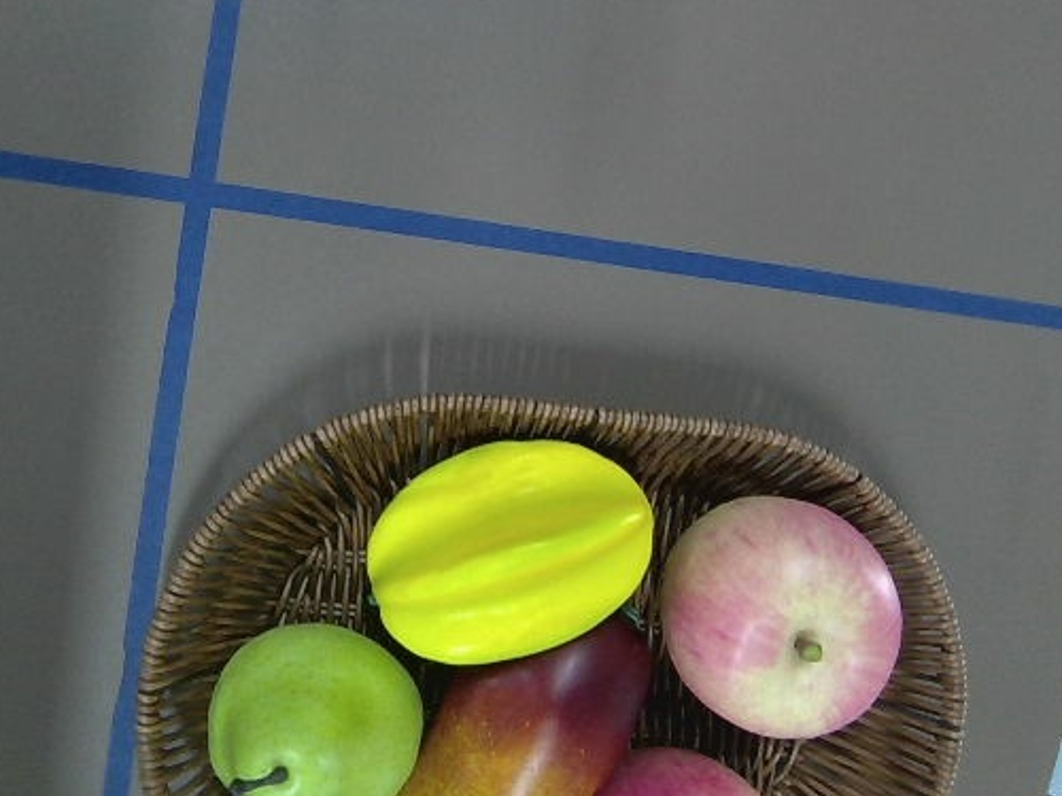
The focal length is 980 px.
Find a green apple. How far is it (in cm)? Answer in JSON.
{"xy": [313, 716], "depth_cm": 31.6}
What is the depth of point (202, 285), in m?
0.373
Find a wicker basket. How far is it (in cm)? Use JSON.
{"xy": [275, 557], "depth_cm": 35.7}
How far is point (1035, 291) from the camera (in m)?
0.407
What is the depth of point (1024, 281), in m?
0.406
